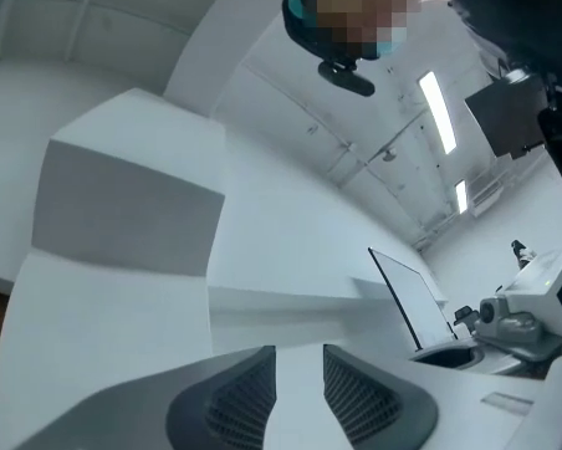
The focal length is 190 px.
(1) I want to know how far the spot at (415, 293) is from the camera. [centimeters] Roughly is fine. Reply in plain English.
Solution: Roughly 101 cm.
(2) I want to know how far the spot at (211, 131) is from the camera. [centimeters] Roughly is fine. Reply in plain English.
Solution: Roughly 66 cm.
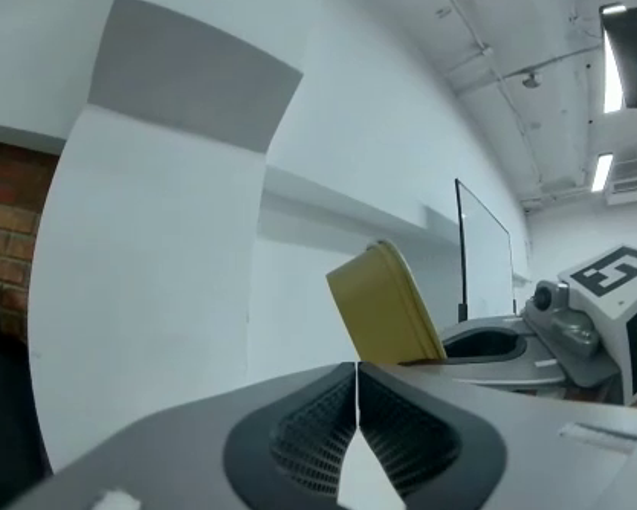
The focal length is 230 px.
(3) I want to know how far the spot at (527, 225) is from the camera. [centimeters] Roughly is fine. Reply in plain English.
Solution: Roughly 352 cm.
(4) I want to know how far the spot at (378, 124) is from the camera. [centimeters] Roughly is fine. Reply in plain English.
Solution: Roughly 85 cm.
